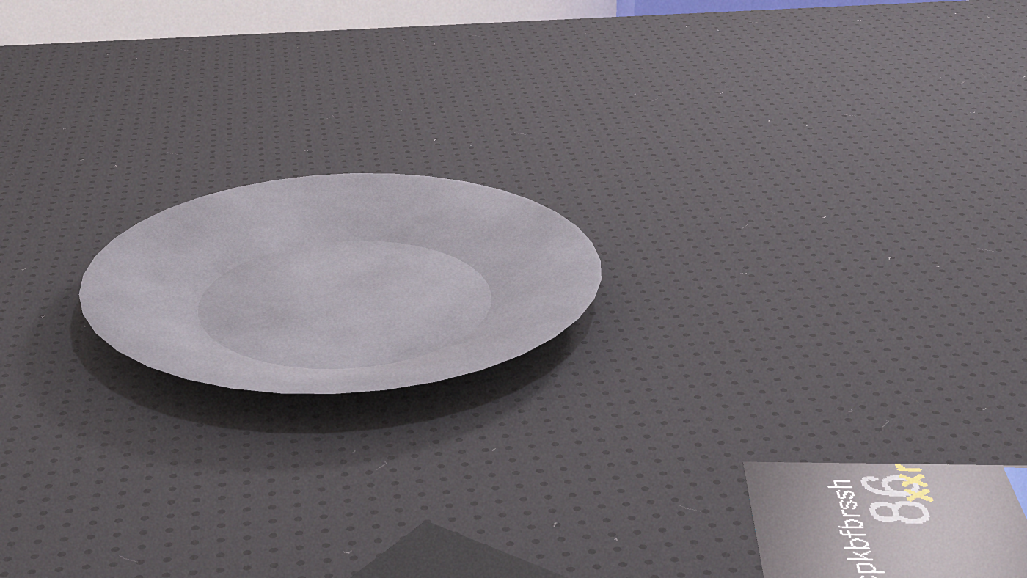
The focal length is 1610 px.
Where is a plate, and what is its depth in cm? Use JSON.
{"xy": [340, 283], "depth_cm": 68.8}
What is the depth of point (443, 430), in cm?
58.5
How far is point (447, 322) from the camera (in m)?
0.654
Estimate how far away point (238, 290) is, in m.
0.683
